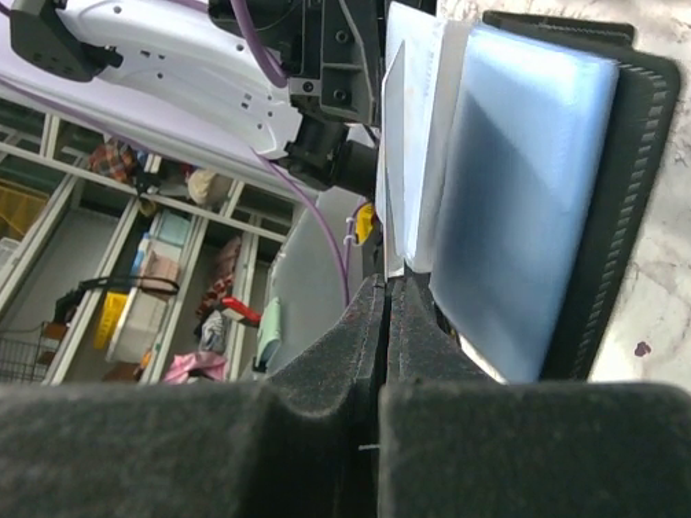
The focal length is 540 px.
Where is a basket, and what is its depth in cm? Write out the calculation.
Pixel: (114, 302)
Opposite edges: (102, 348), (117, 293)
Size in pixels = sqrt((117 - 102)^2 + (348 - 293)^2) = 57 px
Physical size ≈ 23.8 cm
Distance = focal length * physical size / size in pixels = 540 * 23.8 / 57 = 225.5 cm
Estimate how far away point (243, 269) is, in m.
2.864
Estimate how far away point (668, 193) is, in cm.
29.0
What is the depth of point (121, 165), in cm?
250.2
